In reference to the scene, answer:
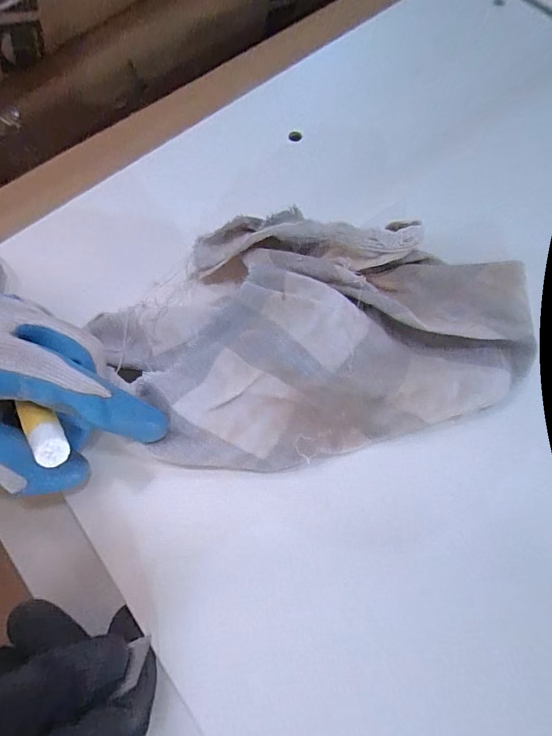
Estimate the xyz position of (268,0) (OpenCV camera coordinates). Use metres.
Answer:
(-0.008, -0.426, 0.473)

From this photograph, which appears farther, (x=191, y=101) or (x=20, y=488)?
(x=191, y=101)

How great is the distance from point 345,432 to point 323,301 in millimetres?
66

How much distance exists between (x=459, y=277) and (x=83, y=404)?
0.656 ft

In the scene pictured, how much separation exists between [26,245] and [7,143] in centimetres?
20.7

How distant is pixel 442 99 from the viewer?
1.032ft

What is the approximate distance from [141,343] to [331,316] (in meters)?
0.106

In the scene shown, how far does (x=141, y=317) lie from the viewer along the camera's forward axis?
0.231m

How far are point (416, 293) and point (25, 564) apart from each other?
9.80 inches

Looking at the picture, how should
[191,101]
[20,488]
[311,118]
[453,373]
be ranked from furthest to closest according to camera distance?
[191,101]
[311,118]
[453,373]
[20,488]

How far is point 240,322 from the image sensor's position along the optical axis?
0.209 m

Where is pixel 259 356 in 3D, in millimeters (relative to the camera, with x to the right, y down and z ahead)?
(-8, -5, 201)

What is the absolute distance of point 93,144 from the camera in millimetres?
331

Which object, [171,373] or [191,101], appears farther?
[191,101]

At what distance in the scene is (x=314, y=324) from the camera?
0.196 m

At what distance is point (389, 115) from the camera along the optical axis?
30.7 cm

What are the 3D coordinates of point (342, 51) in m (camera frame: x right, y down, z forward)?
(0.053, -0.252, 0.325)

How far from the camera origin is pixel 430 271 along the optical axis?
0.740 feet

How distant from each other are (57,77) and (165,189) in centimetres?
24.3

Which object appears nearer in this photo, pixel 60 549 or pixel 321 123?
pixel 60 549

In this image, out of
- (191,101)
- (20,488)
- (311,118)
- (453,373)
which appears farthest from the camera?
(191,101)

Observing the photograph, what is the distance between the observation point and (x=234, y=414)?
198mm

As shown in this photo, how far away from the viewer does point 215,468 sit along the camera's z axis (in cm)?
20.4
